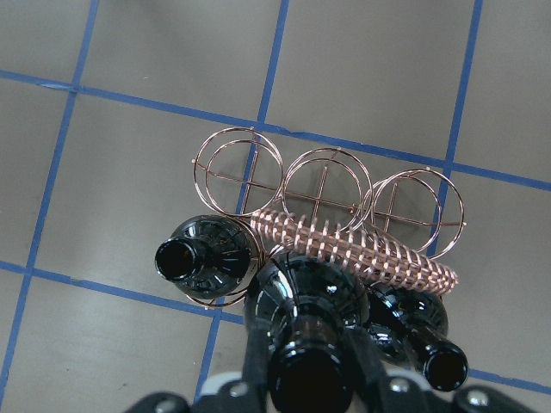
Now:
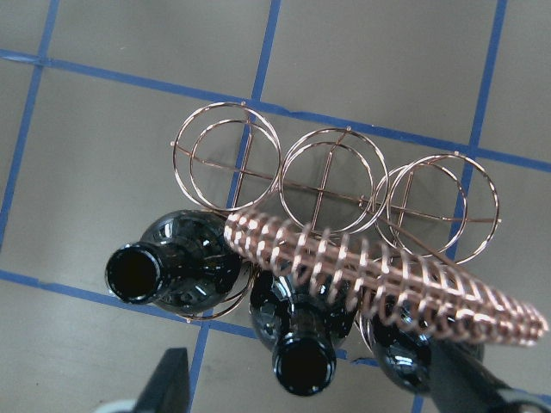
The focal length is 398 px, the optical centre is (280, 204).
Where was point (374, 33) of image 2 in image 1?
[363, 65]
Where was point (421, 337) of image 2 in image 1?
[393, 313]
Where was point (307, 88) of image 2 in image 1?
[305, 111]
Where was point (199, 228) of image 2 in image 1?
[217, 229]
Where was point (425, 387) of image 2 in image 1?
[403, 357]
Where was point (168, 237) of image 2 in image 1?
[192, 236]
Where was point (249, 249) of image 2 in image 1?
[267, 233]
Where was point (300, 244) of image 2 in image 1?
[297, 230]
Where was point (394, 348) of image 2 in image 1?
[376, 326]
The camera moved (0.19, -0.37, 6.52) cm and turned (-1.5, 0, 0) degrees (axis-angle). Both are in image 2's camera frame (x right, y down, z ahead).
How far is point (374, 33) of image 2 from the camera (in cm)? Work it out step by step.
In image 1: (363, 65)
Lens distortion: small
Corrected for the turn = (363, 65) rotated by (1.5, 0, 0) degrees = (364, 53)
Parallax in y = 53 - 33 = 20 px
Pixels from centre = 53 - 204 = -151 px
Depth = (focal length · move down - pixels from centre · move ahead) / parallax = (398 · (-0.37) - (-151) · 6.52) / 20 = (-147.26 - (-984.52)) / 20 = 837.26 / 20 = 41.9 cm
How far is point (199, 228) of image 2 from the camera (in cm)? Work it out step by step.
In image 1: (217, 229)
Lens distortion: small
Corrected for the turn = (217, 229) rotated by (1.5, 0, 0) degrees = (217, 219)
Parallax in x = 217 - 199 = 18 px
Pixels from centre = 217 - 280 = -63 px
Depth = (focal length · move right - pixels from centre · move ahead) / parallax = (398 · 0.19 - (-63) · 6.52) / 18 = (75.62 - (-410.76)) / 18 = 486.38 / 18 = 27.0 cm
